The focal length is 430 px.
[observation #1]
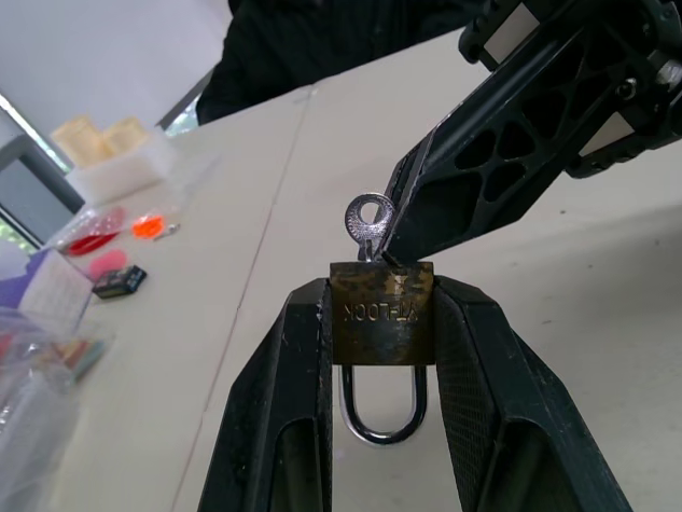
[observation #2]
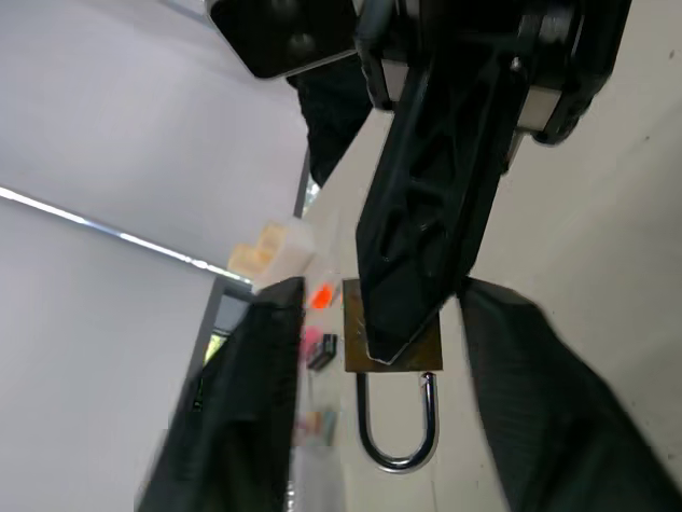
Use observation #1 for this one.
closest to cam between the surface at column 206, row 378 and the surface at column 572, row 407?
the surface at column 572, row 407
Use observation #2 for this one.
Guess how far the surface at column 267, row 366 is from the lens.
2.7 in
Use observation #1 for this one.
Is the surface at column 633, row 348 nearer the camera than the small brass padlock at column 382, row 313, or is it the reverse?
the small brass padlock at column 382, row 313
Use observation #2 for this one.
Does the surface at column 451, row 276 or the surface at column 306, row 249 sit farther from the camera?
the surface at column 306, row 249
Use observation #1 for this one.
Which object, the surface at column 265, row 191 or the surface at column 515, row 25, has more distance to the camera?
the surface at column 265, row 191
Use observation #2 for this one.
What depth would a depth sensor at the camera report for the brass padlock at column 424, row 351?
3.9 in
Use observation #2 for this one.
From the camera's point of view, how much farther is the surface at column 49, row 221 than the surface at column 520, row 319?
32.2 in
